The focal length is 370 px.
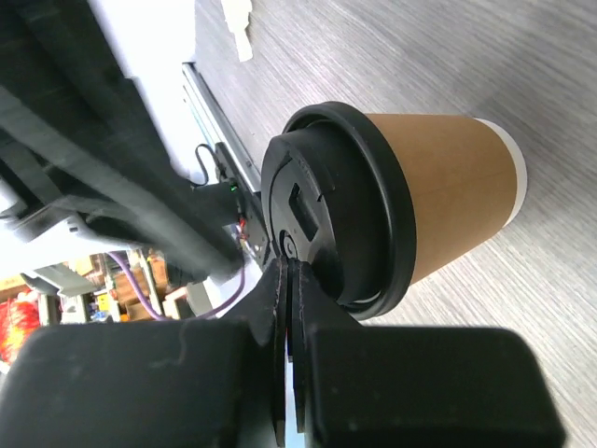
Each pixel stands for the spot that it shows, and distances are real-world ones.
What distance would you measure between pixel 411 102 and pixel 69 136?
0.575 feet

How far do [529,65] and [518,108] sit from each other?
0.018m

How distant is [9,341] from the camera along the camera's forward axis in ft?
10.976

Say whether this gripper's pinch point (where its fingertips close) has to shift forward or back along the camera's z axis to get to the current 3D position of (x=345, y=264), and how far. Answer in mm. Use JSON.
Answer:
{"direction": "back", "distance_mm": 31}

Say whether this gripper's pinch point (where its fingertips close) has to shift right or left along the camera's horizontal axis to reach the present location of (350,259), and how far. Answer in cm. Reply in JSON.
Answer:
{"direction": "right", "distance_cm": 1.9}

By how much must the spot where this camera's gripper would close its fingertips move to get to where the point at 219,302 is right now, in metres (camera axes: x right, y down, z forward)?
(-0.194, 0.176, 0.745)

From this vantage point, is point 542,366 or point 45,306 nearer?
point 542,366

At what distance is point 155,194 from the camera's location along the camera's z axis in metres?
0.131

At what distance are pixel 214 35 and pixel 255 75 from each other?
138 mm

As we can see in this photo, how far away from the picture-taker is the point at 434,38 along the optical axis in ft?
0.620

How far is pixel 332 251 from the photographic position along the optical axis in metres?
0.119

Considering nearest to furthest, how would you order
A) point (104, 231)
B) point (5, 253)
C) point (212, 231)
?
1. point (212, 231)
2. point (104, 231)
3. point (5, 253)

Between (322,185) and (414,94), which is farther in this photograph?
(414,94)

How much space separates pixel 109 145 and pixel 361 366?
0.416 feet

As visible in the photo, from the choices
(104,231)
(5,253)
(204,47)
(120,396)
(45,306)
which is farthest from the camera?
(45,306)

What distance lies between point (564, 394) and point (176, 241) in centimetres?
19.2

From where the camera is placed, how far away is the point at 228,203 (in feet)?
1.636

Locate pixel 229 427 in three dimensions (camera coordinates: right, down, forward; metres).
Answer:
(-0.007, 0.019, 0.033)

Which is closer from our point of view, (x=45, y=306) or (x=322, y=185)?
(x=322, y=185)

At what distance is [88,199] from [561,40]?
197 mm

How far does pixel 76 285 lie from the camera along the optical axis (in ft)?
2.834

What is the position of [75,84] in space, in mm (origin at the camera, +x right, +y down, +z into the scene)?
(-78, -48, 125)

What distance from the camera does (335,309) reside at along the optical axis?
91 millimetres

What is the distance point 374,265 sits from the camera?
0.396ft

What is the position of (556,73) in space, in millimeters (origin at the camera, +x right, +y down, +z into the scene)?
(102, -60, 144)

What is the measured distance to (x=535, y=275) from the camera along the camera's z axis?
0.171m

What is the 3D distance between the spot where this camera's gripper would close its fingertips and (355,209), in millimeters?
45
